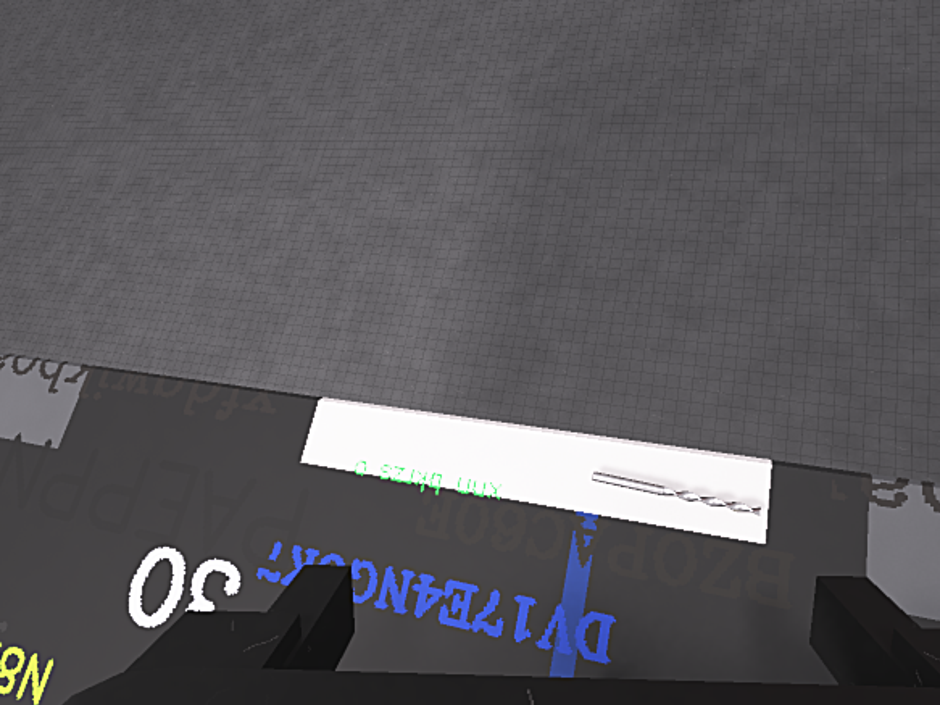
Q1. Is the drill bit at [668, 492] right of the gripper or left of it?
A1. Right

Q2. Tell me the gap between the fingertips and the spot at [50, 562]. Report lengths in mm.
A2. About 243 mm

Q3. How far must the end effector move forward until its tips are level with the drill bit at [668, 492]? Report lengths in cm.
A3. About 6.8 cm

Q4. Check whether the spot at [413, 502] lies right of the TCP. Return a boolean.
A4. False

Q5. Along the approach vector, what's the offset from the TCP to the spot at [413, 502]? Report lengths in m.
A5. About 0.085 m

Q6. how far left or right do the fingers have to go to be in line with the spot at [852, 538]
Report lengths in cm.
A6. 8.8 cm to the right

